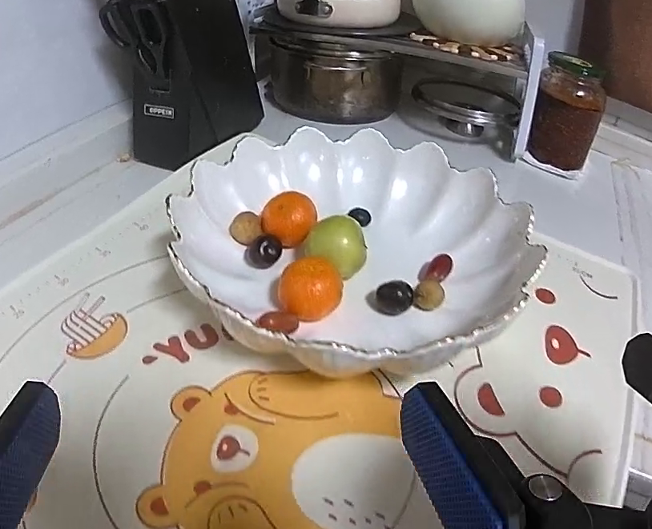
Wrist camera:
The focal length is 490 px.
Compute the depth of the surface at <316, 416> in camera coordinates. (in centimeters)
Roughly 30.0 cm from the viewpoint.
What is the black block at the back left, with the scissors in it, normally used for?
It is normally used for storing knives and scissors safely in a kitchen.
For this image, determine the depth of the surface at <565, 425>. (in centimeters)
Close to 30.2 cm.
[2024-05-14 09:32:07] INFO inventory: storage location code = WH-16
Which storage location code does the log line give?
It gives WH-16.
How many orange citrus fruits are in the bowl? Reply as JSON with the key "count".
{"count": 2}
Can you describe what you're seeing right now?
I see a white scalloped bowl of assorted fruit on a cartoon bear mat, with pots, a jar and a black knife block behind it and parts of my gripper in the foreground.
